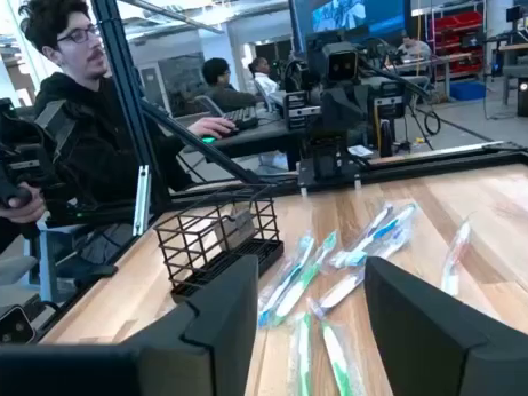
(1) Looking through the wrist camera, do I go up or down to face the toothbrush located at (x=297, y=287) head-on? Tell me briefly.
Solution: Needs to go down.
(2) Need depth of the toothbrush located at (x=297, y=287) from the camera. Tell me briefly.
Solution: About 42.8 centimetres.
